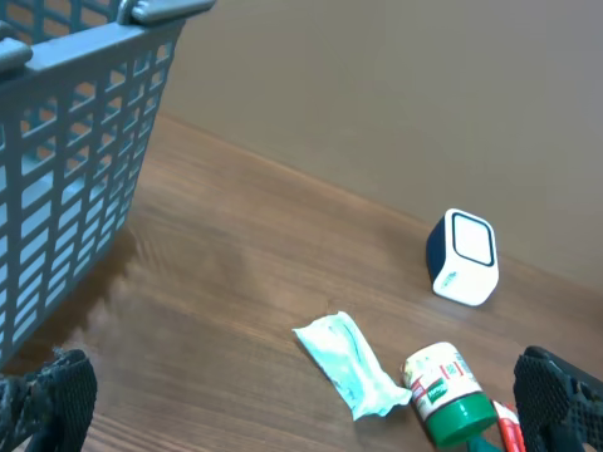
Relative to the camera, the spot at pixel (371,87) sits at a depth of 640 millimeters.
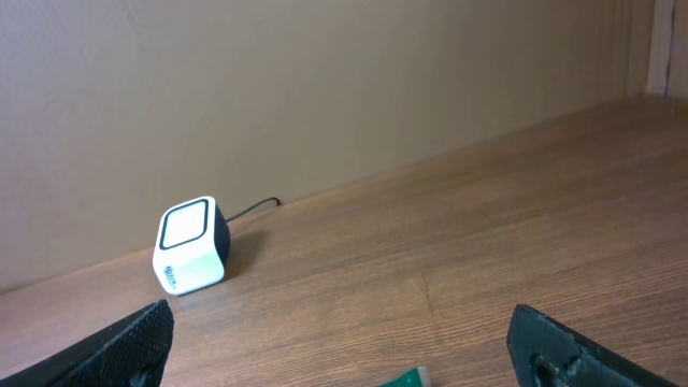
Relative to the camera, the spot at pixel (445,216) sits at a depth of 448 millimeters.
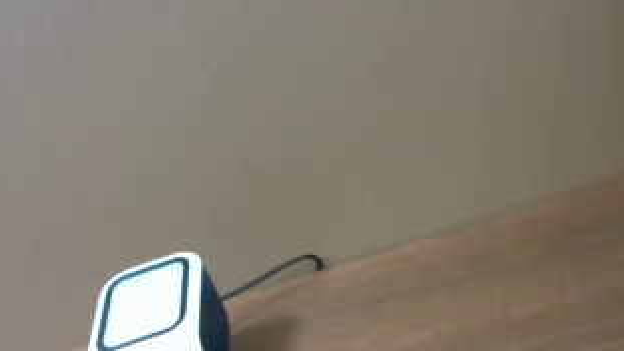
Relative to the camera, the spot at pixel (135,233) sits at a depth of 661 millimeters.
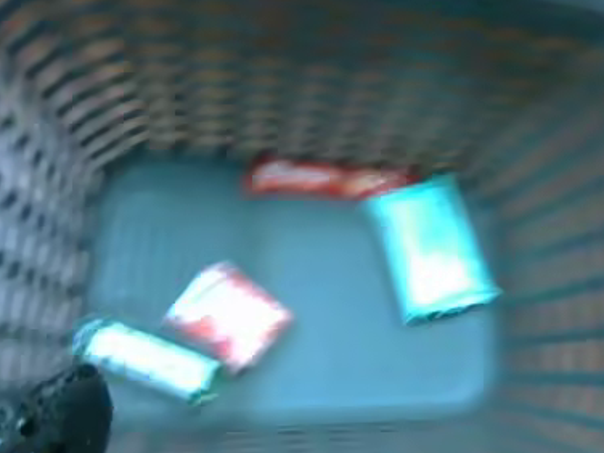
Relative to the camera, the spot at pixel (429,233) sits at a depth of 463 millimeters.
